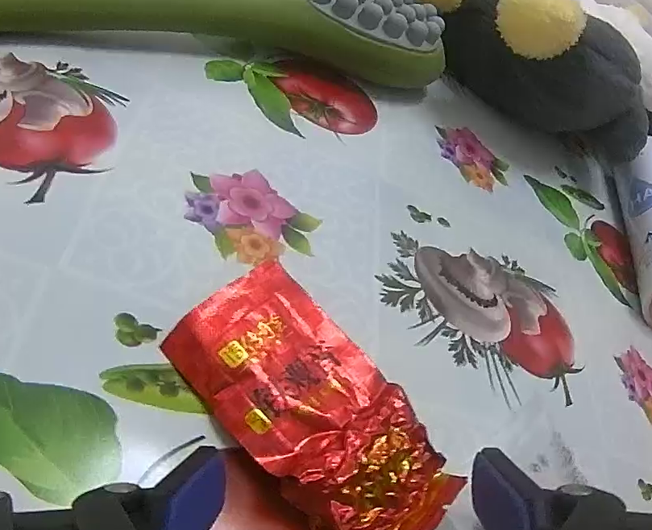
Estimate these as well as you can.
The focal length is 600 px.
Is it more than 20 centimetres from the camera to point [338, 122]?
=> Yes
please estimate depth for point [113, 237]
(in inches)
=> About 8.3 inches from the camera.
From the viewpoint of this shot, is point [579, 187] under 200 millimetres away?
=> No
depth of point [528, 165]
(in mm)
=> Roughly 417 millimetres from the viewpoint.
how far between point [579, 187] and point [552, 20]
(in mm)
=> 160 millimetres
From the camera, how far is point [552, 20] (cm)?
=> The camera is 32.5 centimetres from point [552, 20].
